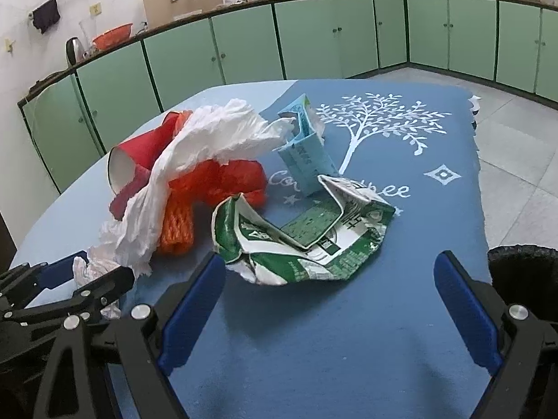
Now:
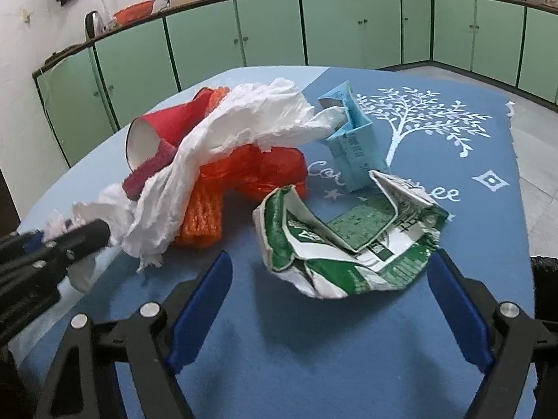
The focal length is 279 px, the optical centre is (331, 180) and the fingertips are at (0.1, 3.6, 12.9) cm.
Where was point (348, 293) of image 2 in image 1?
[287, 281]
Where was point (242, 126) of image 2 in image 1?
[201, 145]
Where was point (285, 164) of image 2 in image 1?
[244, 175]
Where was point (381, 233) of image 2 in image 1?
[329, 231]
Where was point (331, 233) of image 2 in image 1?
[281, 233]
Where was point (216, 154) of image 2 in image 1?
[181, 171]
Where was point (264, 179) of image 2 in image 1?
[226, 189]
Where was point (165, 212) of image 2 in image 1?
[146, 225]
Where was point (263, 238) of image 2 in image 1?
[212, 237]
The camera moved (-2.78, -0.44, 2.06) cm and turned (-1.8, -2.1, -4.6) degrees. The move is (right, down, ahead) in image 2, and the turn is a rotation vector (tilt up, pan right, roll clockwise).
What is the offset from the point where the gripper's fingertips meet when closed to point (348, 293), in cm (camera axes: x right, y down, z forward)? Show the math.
Same point in image 1: (287, 281)
Lens distortion: small
Corrected for the turn = (287, 281) rotated by (1.8, 2.1, 4.6) degrees = (290, 267)
Shift in x = 290 - 348 = -58 px
Pixels from centre = 290 - 331 = -41 px
Depth = (focal length × move right - pixels from centre × move ahead) / shift = (279 × (-2.78) - (-41) × 2.06) / (-58) = (-775.62 - (-84.46)) / (-58) = -691.16 / (-58) = 11.9 cm
Right of the camera ≈ 0.8 cm
Down from the camera ≈ 5.1 cm
From the fingertips = (right, down, depth) - fingertips = (0.8, 5.1, 11.9) - (0.1, 3.6, 12.9) = (0.7, 1.5, -1.0) cm
Would the fingertips close on that exact spot? maybe
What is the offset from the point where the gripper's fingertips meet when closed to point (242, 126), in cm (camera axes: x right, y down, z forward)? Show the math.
Same point in image 1: (201, 145)
Lens distortion: too large to triangulate
Estimated depth ≈ 16.9 cm
Right of the camera ≈ -5.7 cm
Down from the camera ≈ -3.5 cm
From the fingertips = (right, down, depth) - fingertips = (-5.7, -3.5, 16.9) - (0.1, 3.6, 12.9) = (-5.8, -7.1, 4.0) cm
Would the fingertips close on that exact spot? no
